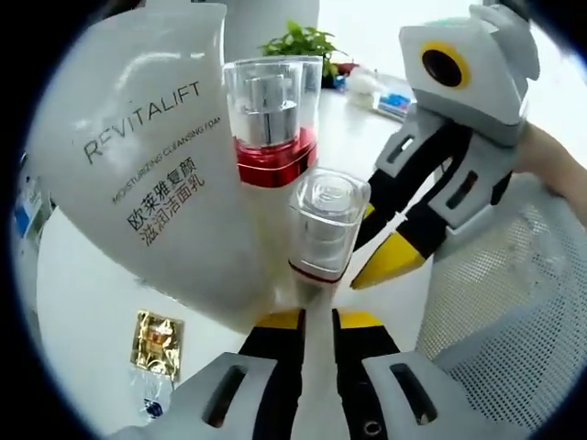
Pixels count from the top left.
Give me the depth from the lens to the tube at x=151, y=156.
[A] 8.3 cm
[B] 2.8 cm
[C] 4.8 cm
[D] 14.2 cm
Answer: B
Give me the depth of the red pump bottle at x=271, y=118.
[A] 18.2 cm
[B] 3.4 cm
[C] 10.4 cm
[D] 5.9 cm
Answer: D
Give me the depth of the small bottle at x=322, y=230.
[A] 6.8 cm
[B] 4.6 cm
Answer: A
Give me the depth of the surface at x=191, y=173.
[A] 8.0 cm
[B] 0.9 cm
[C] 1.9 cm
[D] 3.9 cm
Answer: D
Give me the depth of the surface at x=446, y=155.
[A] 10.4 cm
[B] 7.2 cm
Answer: A
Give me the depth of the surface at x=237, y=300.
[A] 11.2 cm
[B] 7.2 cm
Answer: B
